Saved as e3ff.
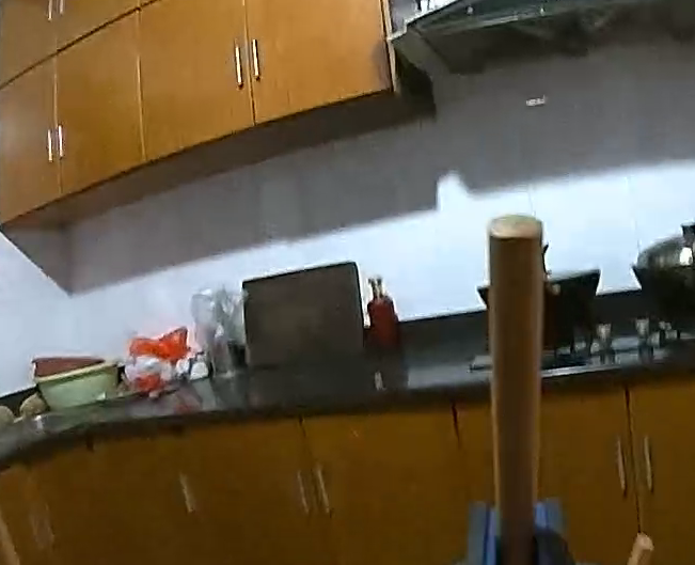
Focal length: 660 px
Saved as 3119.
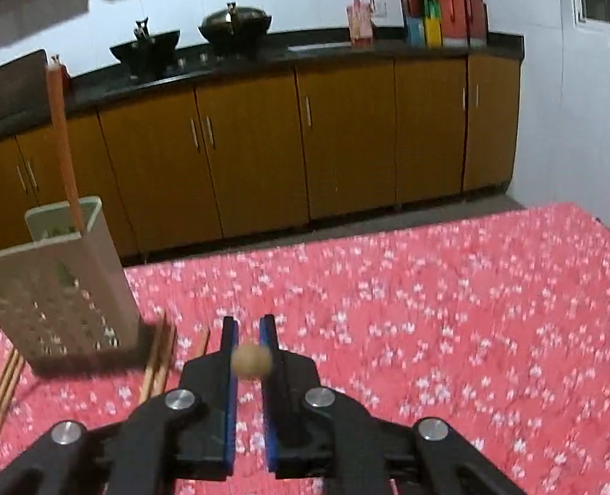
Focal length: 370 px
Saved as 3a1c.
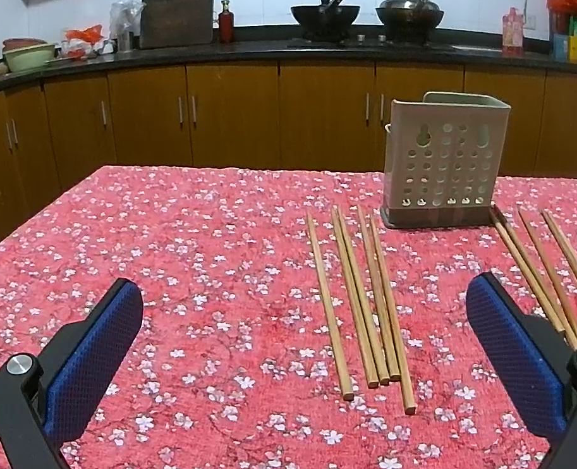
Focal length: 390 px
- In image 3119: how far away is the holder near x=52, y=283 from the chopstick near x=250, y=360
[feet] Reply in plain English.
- The holder near x=52, y=283 lies at a distance from the chopstick near x=250, y=360 of about 0.7ft.
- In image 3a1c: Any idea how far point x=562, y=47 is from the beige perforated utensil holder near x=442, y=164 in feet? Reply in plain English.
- Point x=562, y=47 and the beige perforated utensil holder near x=442, y=164 are 6.5ft apart.
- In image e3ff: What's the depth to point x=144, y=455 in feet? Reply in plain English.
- Looking through the camera, point x=144, y=455 is about 5.7ft away.
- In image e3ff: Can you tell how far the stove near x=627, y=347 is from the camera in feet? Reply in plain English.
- From the lens, the stove near x=627, y=347 is about 4.4ft away.
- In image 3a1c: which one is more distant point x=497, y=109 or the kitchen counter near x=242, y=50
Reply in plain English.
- Of point x=497, y=109 and the kitchen counter near x=242, y=50, the camera is farther from the kitchen counter near x=242, y=50.
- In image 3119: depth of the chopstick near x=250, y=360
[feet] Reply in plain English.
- The z-distance from the camera to the chopstick near x=250, y=360 is 0.3ft.
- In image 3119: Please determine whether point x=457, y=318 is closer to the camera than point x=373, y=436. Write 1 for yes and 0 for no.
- 0
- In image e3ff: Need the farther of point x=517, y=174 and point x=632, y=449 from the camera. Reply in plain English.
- When point x=517, y=174 and point x=632, y=449 are compared by camera distance, the farther is point x=517, y=174.
